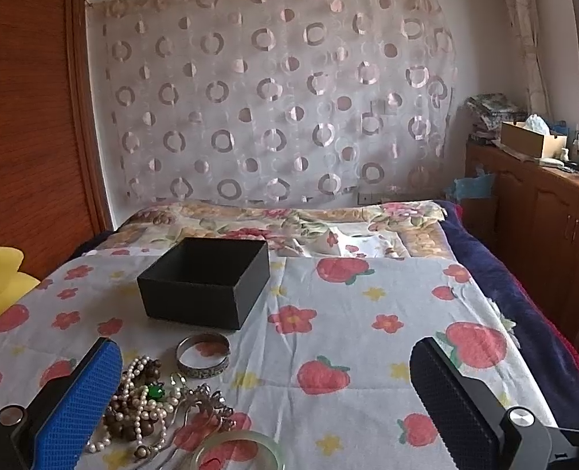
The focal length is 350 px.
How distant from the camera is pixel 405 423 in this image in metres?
0.25

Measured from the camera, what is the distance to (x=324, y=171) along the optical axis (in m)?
2.26

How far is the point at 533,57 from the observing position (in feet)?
5.05

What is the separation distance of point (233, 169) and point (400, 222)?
1.27 meters

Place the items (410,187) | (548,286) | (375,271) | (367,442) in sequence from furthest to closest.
(410,187) > (548,286) > (375,271) > (367,442)

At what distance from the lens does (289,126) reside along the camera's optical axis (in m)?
2.17

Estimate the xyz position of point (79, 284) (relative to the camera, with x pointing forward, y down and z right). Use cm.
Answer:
(49.5, 7.9, -33.7)

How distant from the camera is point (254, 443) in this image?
24.3cm

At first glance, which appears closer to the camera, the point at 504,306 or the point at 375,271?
the point at 375,271

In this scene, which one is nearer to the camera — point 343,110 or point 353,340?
point 353,340

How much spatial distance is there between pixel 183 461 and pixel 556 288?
1611 millimetres

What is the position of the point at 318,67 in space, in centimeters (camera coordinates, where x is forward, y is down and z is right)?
(201.3, -103.4, 19.1)

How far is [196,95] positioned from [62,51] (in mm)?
1088

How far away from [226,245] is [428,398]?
0.42 m

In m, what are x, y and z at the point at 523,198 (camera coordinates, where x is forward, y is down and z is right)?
(1.506, -0.191, 1.193)

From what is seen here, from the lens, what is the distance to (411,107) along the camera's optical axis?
2049mm

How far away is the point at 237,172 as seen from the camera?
7.487ft

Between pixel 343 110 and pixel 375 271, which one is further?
pixel 343 110

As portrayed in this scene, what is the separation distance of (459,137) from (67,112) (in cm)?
224.5

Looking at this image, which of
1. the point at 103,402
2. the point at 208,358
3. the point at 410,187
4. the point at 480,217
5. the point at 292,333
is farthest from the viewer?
the point at 410,187

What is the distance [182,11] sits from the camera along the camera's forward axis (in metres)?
1.88

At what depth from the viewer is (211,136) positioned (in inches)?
86.46

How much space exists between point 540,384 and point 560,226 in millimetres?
962
